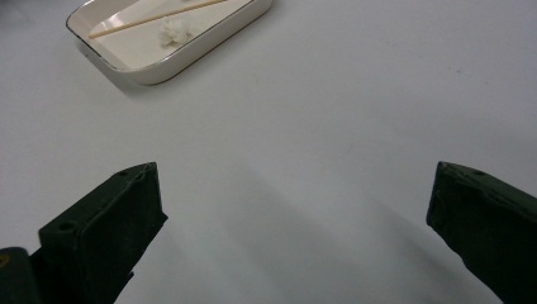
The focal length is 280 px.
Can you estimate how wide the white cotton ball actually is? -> Around 0.023 metres
